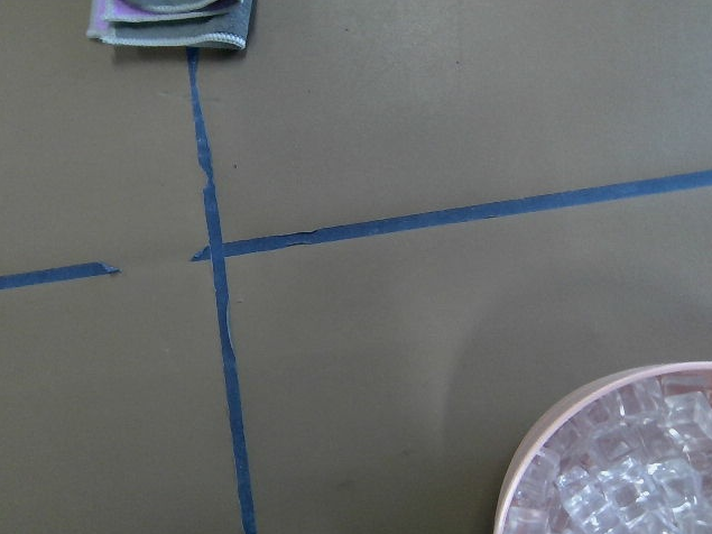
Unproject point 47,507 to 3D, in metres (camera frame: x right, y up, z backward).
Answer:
(-0.226, -0.176, -0.379)

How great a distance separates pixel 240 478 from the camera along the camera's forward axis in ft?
1.195

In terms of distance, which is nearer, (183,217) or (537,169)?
(537,169)

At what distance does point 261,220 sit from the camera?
36.6cm

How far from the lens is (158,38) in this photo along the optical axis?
1.203 ft

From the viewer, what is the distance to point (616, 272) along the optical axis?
1.119ft

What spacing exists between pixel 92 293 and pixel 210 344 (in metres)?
0.096

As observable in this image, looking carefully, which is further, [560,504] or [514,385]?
[514,385]

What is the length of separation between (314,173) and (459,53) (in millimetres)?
129

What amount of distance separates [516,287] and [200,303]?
0.220 metres

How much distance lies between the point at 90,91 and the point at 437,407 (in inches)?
13.33

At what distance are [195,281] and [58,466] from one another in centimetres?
17.0

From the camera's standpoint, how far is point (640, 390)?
0.273m

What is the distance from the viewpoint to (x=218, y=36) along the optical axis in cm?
35.5

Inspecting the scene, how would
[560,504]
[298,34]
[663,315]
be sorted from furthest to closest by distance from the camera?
[298,34]
[663,315]
[560,504]

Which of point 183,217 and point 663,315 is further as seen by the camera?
point 183,217

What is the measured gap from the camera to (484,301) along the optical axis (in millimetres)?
349

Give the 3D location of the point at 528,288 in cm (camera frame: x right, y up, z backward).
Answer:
(11.6, -1.5, -34.7)

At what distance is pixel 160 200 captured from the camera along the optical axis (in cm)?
37.4

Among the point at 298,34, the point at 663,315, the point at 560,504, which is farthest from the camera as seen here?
the point at 298,34

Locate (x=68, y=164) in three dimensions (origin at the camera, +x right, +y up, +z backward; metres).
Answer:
(-0.212, 0.076, -0.382)

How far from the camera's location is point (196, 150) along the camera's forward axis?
0.372 meters

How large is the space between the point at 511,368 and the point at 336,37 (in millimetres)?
258
